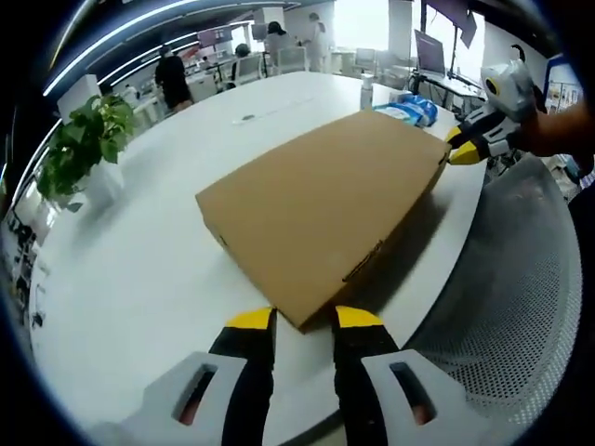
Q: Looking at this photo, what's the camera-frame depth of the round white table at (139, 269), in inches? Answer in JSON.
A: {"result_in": 8.7}
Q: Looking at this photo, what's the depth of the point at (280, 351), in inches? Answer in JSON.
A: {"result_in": 6.3}
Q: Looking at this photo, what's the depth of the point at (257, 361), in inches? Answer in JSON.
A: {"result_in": 2.4}
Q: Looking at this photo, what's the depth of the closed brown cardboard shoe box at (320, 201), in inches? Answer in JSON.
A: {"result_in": 5.9}
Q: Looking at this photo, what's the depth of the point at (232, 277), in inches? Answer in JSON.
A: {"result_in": 8.5}
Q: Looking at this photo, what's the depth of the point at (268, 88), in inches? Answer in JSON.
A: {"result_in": 29.3}
